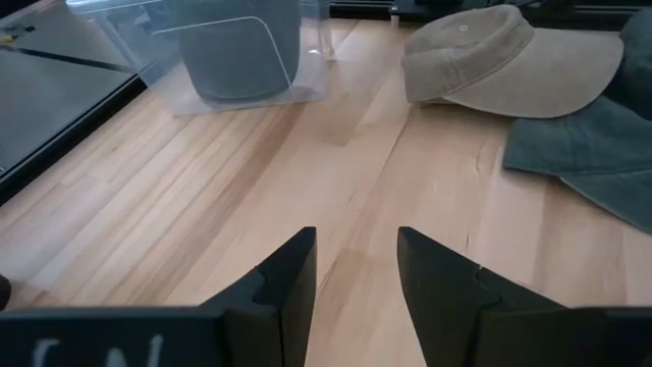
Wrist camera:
<question>Estimate the extra distance from the camera to point x=268, y=30 compared with point x=475, y=336. In cm, please. Leave out the unit.</question>
<answer>26.6</answer>
<question>Determine the distance from point x=268, y=30 to point x=391, y=232. In cm, please. Leave out the unit.</question>
<answer>23.1</answer>
<question>Tell me the distance from the camera to point x=455, y=139. In cm, please. Leave out the unit.</question>
<answer>32.0</answer>
<question>Quick one: depth of point x=364, y=228? In cm, please. Leave out the unit.</question>
<answer>27.2</answer>
<question>For this image, is the camera closer to point x=343, y=118 or not, when compared with point x=610, y=168?</question>
<answer>No.</answer>
<question>Please tell me the depth of point x=391, y=232 as seen from the camera. In cm, please. Leave out the unit.</question>
<answer>26.6</answer>
